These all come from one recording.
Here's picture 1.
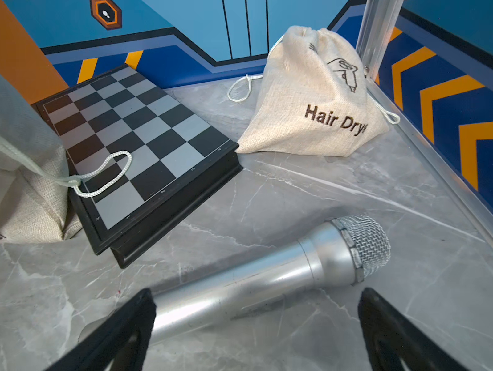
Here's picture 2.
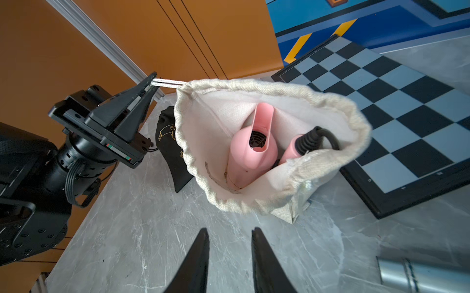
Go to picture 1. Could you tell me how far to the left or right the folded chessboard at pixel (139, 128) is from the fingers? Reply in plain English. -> Roughly 15.1 cm to the left for the folded chessboard at pixel (139, 128).
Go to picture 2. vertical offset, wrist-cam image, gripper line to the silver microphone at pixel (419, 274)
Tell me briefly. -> 8.6 cm down in the wrist view.
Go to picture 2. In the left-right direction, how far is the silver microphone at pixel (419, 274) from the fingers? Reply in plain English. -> 18.0 cm to the right to line up with the silver microphone at pixel (419, 274).
